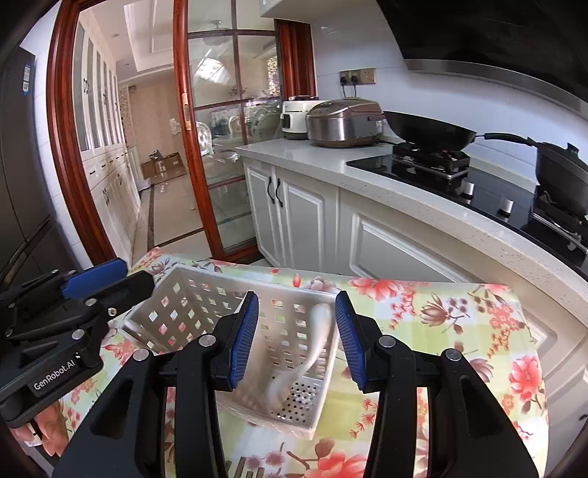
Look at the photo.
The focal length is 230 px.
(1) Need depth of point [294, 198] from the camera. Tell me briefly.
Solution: The estimated depth of point [294, 198] from the camera is 34.0 in.
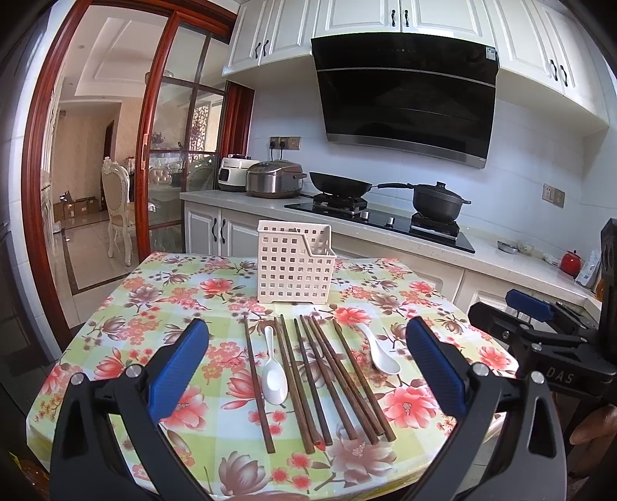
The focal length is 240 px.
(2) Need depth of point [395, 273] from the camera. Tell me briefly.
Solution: The estimated depth of point [395, 273] from the camera is 27.2 in.
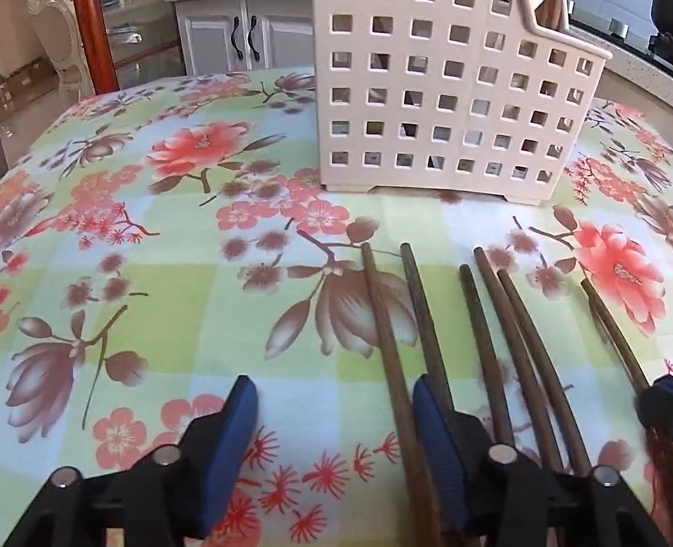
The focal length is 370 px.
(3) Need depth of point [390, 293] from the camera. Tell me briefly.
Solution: The estimated depth of point [390, 293] from the camera is 6.2 in.
